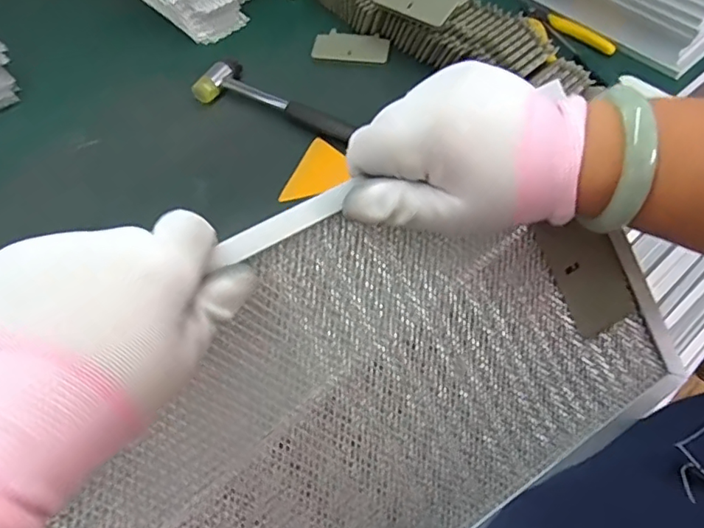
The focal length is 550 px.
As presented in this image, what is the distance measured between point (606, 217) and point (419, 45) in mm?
396

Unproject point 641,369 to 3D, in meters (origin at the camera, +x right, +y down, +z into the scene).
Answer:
(0.180, 0.066, 0.341)

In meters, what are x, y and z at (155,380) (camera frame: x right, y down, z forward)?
(-0.073, 0.043, 0.201)

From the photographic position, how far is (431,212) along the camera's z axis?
0.263 m

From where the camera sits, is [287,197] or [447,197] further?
[287,197]

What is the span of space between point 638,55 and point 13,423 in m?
0.658

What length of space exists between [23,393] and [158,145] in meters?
0.436

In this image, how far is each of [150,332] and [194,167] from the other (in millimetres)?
382

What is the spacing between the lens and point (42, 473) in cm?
16.9

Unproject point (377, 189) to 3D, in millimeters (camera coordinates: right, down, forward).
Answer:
(12, -36, 265)

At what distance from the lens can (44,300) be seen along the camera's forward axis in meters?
0.195

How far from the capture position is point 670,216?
27.4 centimetres

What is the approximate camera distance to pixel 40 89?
2.012 ft

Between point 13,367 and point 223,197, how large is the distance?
363 mm

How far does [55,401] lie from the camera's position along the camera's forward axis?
0.573 feet

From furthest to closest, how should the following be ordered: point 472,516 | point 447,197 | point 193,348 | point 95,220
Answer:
point 95,220 → point 472,516 → point 447,197 → point 193,348

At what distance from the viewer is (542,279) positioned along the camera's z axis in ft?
1.060

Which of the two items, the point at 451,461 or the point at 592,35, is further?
the point at 592,35

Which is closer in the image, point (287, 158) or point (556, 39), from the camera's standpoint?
point (287, 158)

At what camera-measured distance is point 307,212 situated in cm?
26.5

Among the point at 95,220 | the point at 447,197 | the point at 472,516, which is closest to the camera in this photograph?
the point at 447,197

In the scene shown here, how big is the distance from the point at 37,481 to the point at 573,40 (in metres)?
0.650

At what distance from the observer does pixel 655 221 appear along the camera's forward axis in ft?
0.916
